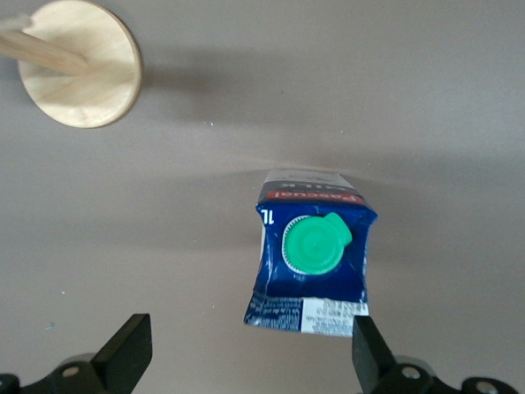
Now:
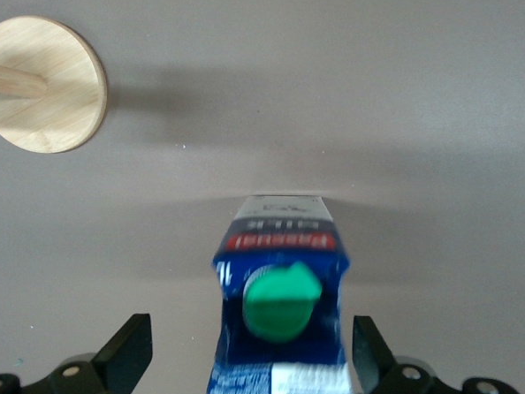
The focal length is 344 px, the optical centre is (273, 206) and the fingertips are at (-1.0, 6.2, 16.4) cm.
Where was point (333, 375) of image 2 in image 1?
[357, 310]
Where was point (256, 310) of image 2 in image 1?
[294, 249]
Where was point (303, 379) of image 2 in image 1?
[330, 313]
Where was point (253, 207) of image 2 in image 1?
[280, 175]
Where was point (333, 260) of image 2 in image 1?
[362, 213]
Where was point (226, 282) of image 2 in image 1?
[269, 226]
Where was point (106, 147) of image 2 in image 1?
[139, 124]
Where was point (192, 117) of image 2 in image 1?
[220, 97]
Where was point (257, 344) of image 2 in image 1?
[294, 278]
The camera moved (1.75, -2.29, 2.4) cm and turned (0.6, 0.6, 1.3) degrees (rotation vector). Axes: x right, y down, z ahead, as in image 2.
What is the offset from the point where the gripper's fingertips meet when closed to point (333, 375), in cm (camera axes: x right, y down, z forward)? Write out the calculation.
Same point in image 1: (357, 310)
Lens distortion: small
With the camera's turn undone = (357, 310) rotated by (-0.6, -0.6, -1.3) degrees = (356, 312)
Parallax in y = 312 − 375 = -63 px
Pixels from centre = 312 − 206 = 106 px
Depth = (focal length × move down − pixels from centre × move ahead) ÷ parallax = (344 × (-2.29) − 106 × 2.4) ÷ (-63) = (-787.76 − 254.4) ÷ (-63) = -1042.16 ÷ (-63) = 16.5 cm
Right of the camera = (x − centre x) × depth ÷ focal length = (333 − 273) × 16.5 ÷ 344 = 2.9 cm
Down from the camera = (y − centre y) × depth ÷ focal length = (375 − 206) × 16.5 ÷ 344 = 8.1 cm
Offset = (right, down, depth) − fingertips = (2.9, 8.1, 16.5) − (-1.0, 6.2, 16.4) = (3.9, 1.9, 0.1) cm
If I closed now, would that point be between the fingertips? no
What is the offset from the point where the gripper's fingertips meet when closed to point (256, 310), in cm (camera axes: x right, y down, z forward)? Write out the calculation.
Same point in image 1: (294, 249)
Lens distortion: small
With the camera's turn undone = (294, 249) rotated by (-0.6, -0.6, -1.3) degrees = (291, 252)
Parallax in y = 252 − 310 = -58 px
Pixels from centre = 252 − 206 = 46 px
Depth = (focal length × move down − pixels from centre × move ahead) ÷ parallax = (344 × (-2.29) − 46 × 2.4) ÷ (-58) = (-787.76 − 110.4) ÷ (-58) = -898.16 ÷ (-58) = 15.5 cm
Right of the camera = (x − centre x) × depth ÷ focal length = (256 − 273) × 15.5 ÷ 344 = -0.8 cm
Down from the camera = (y − centre y) × depth ÷ focal length = (310 − 206) × 15.5 ÷ 344 = 4.7 cm
Offset = (right, down, depth) − fingertips = (-0.8, 4.7, 15.5) − (-1.0, 6.2, 16.4) = (0.2, -1.5, -0.9) cm
If I closed now, would that point be between the fingertips? maybe
